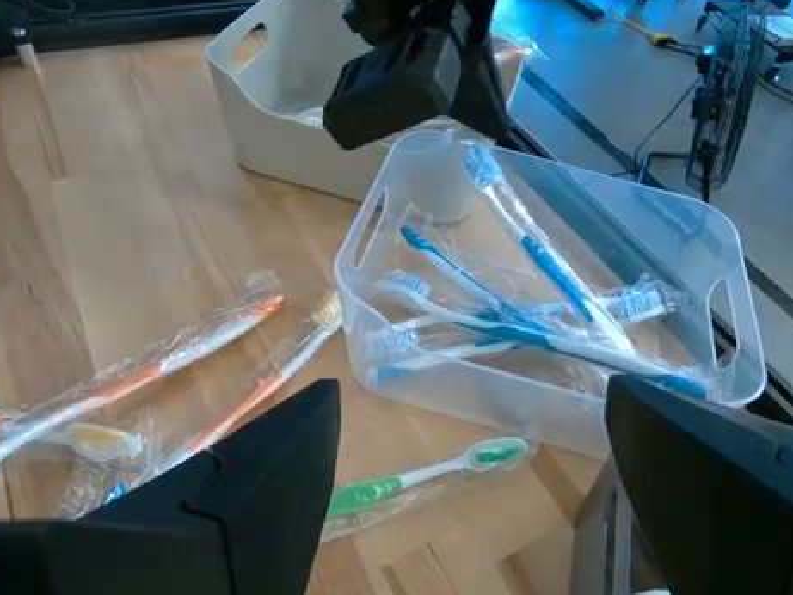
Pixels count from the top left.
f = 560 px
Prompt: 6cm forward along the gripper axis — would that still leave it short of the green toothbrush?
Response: yes

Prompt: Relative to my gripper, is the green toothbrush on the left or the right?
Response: right

